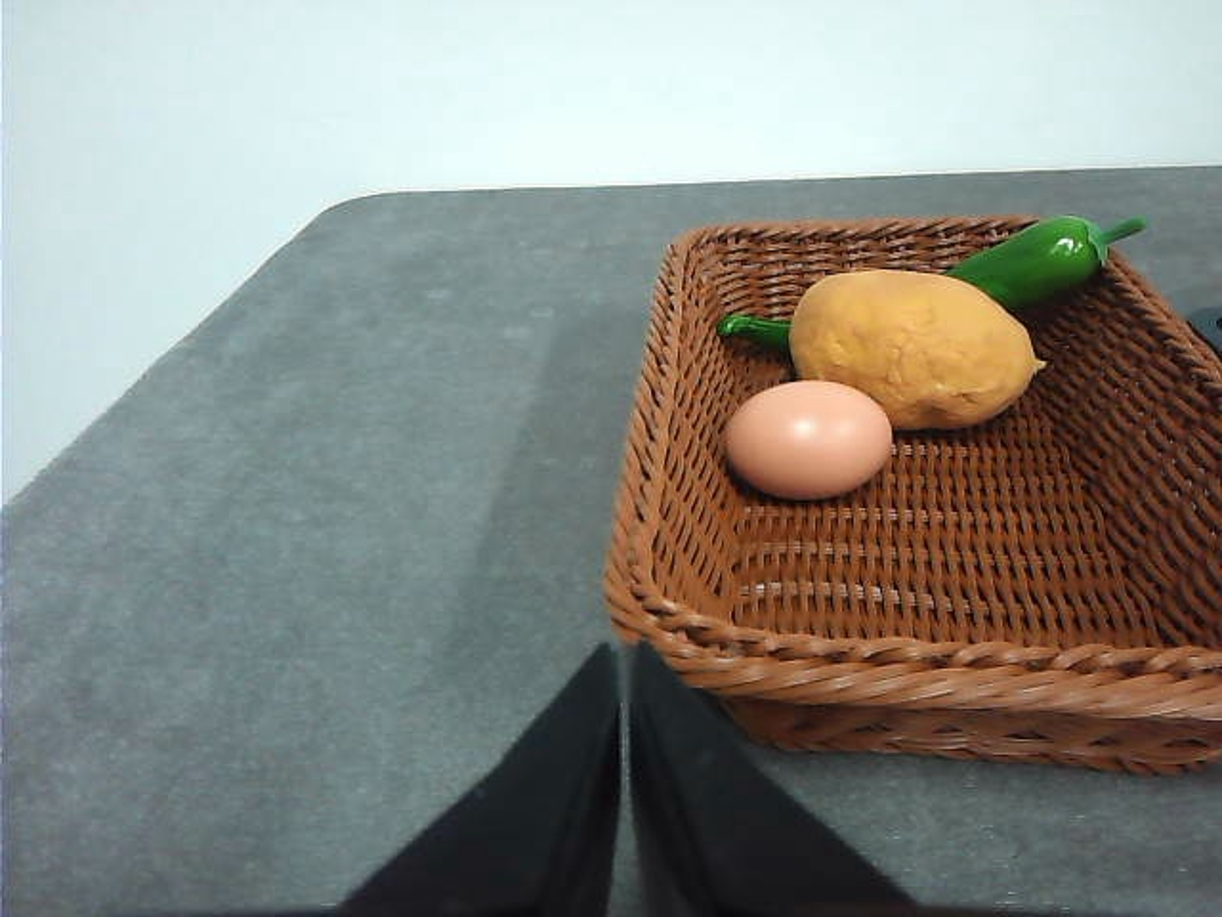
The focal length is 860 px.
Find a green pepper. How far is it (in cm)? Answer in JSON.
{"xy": [1058, 253], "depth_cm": 35.7}
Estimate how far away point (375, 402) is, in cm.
42.1
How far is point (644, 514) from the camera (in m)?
0.24
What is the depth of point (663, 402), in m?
0.29
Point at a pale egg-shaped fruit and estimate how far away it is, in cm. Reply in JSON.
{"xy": [804, 440], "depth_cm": 30.0}
